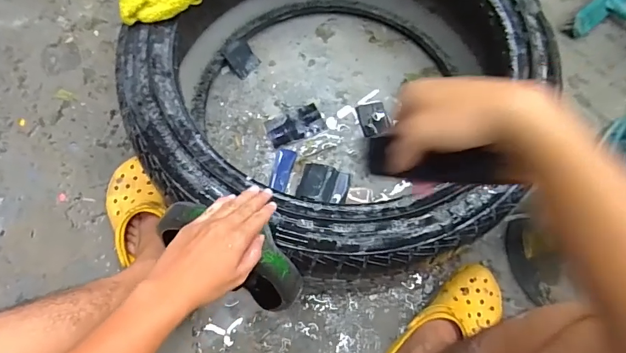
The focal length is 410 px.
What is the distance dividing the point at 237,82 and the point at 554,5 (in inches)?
30.65

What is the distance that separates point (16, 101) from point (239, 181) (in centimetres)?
61.6

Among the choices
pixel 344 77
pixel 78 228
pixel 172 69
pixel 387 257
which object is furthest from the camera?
pixel 344 77

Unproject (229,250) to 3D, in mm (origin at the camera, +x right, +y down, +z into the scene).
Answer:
(-82, 73, 407)

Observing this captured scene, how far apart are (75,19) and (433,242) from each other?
2.949ft

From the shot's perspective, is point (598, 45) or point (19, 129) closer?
point (19, 129)

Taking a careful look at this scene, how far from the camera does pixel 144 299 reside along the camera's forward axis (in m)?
0.355

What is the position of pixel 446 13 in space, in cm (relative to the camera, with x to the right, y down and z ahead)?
(28.7, -34.8, 87.8)

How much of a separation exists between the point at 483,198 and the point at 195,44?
0.646 m

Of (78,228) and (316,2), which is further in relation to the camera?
(316,2)

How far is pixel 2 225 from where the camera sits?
0.760 meters

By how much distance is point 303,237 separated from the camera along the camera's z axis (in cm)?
50.8

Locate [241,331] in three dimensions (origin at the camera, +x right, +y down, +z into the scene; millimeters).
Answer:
(-123, 266, 701)

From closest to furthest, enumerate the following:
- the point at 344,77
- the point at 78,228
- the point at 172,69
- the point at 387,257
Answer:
the point at 387,257, the point at 172,69, the point at 78,228, the point at 344,77

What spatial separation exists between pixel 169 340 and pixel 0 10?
0.818 m

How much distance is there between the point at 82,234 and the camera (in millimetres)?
758

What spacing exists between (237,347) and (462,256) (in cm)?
44.0

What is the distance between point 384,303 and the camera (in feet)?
2.360

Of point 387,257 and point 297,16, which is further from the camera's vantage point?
point 297,16

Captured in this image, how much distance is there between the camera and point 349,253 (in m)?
0.505

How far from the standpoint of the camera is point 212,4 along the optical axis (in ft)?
2.834

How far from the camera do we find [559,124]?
0.773 feet

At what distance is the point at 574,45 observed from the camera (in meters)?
0.925
